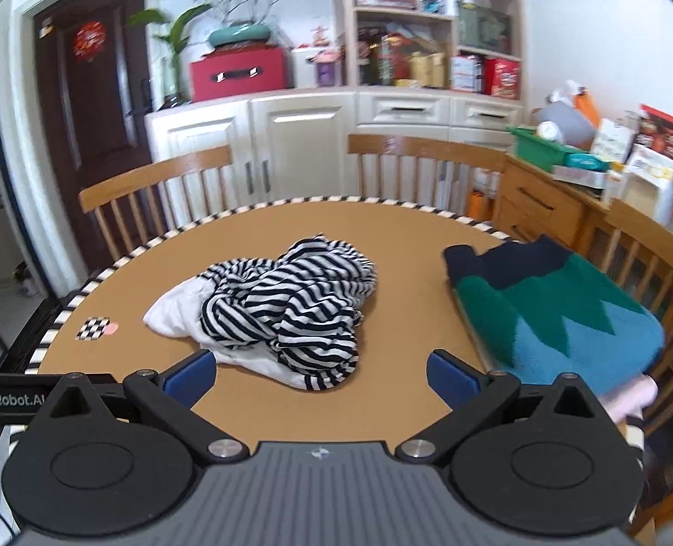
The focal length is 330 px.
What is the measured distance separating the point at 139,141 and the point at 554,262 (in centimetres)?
203.8

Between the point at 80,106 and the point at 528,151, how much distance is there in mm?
2354

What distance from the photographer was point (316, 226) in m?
0.695

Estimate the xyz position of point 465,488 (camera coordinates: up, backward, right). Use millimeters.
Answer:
(-36, -43, 22)

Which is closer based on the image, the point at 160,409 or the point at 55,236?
the point at 160,409

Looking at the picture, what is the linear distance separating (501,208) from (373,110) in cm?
65.8

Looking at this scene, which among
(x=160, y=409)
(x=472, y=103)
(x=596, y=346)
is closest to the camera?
(x=160, y=409)

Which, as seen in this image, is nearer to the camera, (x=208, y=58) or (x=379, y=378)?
(x=379, y=378)

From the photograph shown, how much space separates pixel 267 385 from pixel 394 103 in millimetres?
1266

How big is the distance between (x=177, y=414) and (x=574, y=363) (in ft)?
1.271

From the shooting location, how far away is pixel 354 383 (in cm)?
36.3

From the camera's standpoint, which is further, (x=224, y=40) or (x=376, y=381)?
(x=224, y=40)

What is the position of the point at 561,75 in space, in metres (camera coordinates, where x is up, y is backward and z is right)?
(0.880, -0.977, 0.992)

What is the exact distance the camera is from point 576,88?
810 mm

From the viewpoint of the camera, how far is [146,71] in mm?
1339

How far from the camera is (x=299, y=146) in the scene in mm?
1286

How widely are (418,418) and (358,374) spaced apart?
0.091 m

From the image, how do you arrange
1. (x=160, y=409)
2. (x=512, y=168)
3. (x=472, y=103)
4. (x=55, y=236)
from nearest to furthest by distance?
(x=160, y=409) < (x=512, y=168) < (x=472, y=103) < (x=55, y=236)

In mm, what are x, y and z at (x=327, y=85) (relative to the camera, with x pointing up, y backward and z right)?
(783, -1197, -35)

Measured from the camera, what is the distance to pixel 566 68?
3.047 feet

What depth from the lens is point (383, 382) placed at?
0.362m

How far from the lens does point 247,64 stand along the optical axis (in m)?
1.089

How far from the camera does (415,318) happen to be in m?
0.449
